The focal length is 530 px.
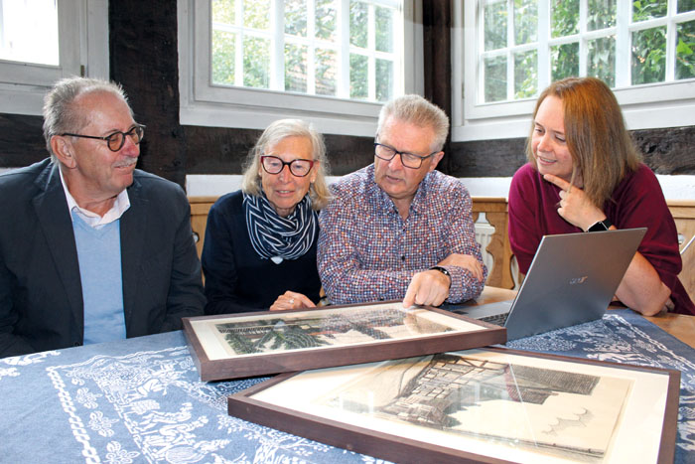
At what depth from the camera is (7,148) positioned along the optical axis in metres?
2.33

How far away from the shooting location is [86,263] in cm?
161

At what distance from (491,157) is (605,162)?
2.06m

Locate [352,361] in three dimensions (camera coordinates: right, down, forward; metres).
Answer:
(0.01, 0.20, 0.82)

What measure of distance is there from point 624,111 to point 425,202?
1878 millimetres

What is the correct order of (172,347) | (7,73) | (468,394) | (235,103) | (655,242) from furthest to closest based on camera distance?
(235,103), (7,73), (655,242), (172,347), (468,394)

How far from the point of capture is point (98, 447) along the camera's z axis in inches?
25.3

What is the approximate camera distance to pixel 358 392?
0.73 metres

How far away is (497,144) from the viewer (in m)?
3.70

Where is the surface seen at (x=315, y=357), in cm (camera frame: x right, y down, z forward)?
(-5, 19, 81)

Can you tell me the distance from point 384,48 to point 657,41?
1.75m

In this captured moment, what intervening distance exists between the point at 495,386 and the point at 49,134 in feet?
5.04

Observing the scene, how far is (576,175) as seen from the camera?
5.76 feet

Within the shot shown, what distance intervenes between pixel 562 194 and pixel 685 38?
185 centimetres

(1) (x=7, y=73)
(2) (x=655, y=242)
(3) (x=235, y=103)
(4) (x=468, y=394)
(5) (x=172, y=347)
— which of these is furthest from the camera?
(3) (x=235, y=103)

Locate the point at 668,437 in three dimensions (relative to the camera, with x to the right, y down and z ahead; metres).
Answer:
(0.36, 0.23, 0.59)

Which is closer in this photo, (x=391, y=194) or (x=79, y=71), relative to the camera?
(x=391, y=194)

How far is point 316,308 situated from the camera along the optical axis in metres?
1.14

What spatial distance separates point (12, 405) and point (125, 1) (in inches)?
87.7

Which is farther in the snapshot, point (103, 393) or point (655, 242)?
point (655, 242)

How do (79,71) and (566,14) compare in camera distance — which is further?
(566,14)

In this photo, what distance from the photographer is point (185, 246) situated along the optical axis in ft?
5.86

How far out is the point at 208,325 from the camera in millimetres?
985
